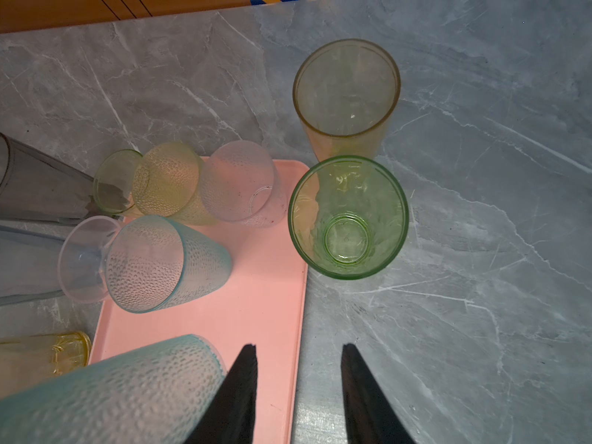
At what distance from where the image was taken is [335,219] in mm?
310

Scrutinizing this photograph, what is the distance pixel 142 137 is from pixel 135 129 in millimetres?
20

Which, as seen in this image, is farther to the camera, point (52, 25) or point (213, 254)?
point (52, 25)

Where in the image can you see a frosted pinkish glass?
(241, 184)

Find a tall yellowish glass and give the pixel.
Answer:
(347, 100)

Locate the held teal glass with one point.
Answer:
(109, 392)

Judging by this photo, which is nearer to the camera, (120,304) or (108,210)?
(120,304)

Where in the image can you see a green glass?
(348,219)

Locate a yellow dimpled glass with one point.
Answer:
(170, 181)

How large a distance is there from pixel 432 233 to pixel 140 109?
1.548ft

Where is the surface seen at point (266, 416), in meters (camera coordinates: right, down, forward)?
(-0.033, 0.204, 0.287)

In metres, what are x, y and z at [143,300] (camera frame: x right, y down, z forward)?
(-0.128, 0.062, 0.217)

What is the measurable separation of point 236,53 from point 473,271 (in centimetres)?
43.9

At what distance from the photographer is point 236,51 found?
1.303 ft

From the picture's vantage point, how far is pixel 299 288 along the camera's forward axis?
1.001 feet

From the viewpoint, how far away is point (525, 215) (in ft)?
0.90

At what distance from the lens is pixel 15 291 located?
0.27 metres

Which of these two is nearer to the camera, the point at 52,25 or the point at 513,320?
the point at 513,320

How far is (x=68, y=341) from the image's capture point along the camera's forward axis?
0.33m

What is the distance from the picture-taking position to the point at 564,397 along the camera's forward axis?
23.8cm

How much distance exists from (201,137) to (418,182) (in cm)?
31.3

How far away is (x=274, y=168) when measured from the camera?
0.771ft
